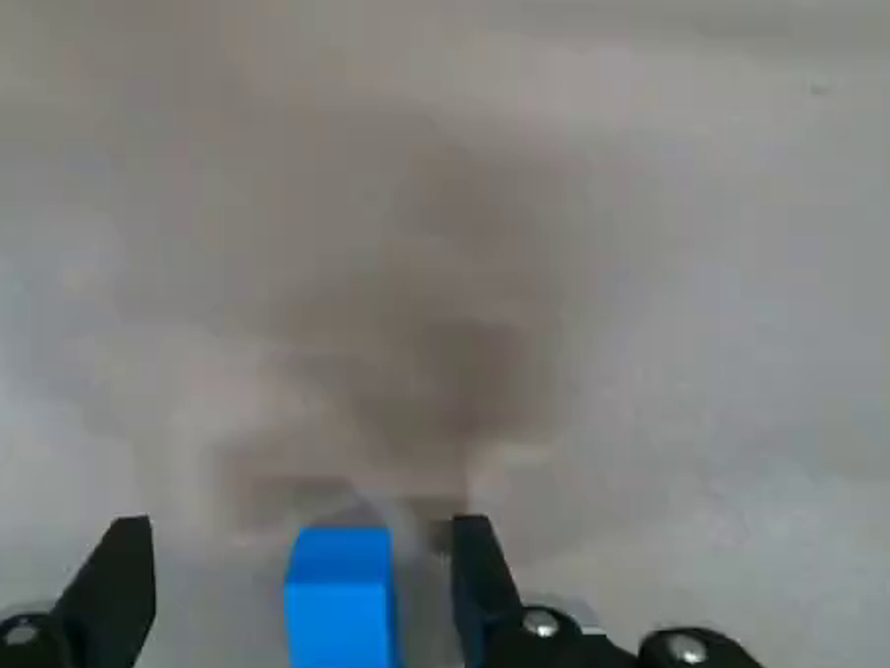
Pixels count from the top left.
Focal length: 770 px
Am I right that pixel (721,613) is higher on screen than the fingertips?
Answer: No.
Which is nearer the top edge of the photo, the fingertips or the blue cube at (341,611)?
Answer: The fingertips.
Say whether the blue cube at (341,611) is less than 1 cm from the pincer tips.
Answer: No.
